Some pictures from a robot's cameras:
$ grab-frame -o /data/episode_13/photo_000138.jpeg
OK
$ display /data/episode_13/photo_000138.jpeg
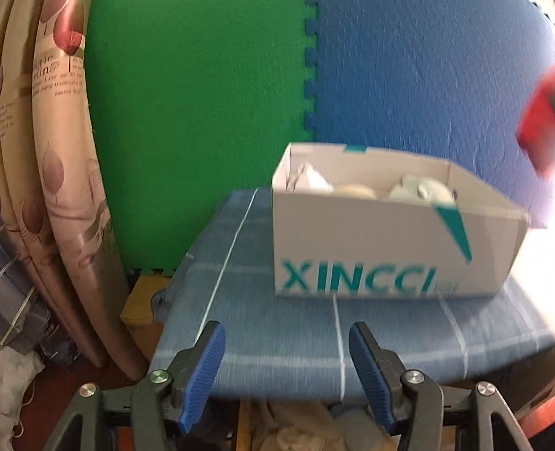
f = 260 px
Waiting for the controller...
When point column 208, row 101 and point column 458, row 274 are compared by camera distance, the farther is point column 208, row 101.
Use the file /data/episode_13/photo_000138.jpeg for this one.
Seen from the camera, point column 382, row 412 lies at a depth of 6 cm.
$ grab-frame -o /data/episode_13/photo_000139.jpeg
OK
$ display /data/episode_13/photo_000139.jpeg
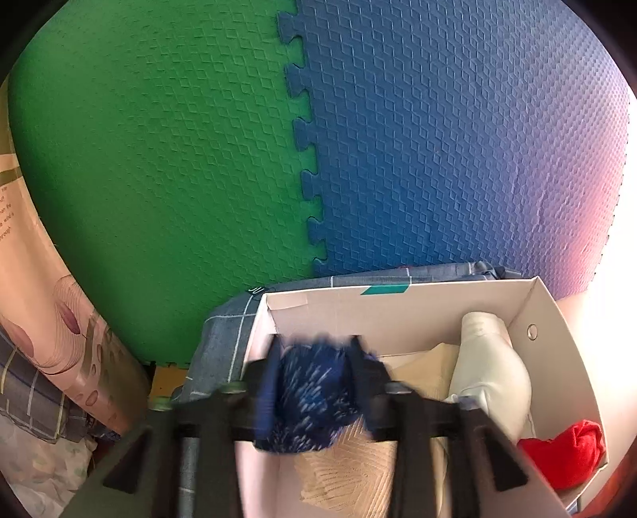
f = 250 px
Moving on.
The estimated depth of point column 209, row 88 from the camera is 21 cm.
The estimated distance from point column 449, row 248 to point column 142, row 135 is 52 cm.
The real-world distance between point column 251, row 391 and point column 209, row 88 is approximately 32 cm.
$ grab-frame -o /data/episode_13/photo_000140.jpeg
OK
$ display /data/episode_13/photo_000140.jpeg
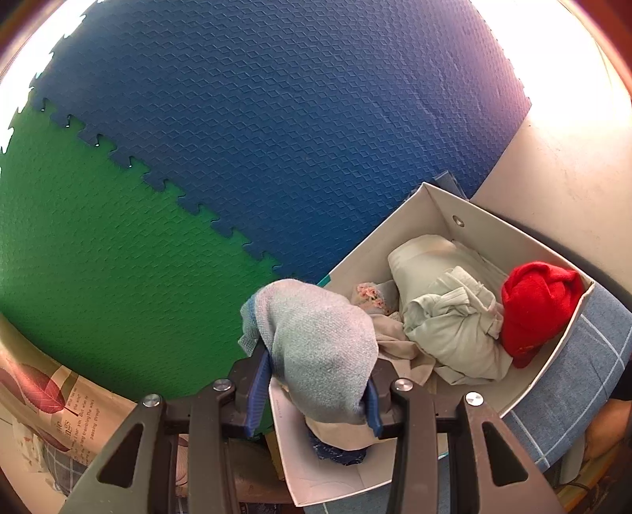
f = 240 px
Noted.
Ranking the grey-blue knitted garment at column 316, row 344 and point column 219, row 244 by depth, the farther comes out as point column 219, row 244.
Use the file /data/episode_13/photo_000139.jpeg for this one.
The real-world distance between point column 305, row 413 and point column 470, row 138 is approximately 38 cm.
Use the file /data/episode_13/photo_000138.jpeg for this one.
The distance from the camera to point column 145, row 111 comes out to 52 cm.
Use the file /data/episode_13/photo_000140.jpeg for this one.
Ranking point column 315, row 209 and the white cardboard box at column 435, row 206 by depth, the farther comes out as point column 315, row 209.
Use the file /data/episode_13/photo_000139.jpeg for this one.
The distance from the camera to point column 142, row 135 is 24 cm.
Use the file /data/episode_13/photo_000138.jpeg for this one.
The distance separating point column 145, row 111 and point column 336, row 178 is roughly 47 cm.
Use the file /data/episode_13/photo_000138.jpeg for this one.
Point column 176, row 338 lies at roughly 21 cm from the camera.
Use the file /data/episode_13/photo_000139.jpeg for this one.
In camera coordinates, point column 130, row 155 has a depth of 25 cm.
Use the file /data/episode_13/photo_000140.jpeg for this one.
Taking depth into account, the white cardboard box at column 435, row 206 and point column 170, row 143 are 40 cm apart.
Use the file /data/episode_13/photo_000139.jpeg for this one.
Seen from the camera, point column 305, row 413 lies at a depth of 9 cm.
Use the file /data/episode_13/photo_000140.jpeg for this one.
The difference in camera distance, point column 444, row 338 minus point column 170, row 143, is -11 cm.
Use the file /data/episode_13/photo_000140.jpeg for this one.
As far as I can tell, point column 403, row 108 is 39 cm from the camera.
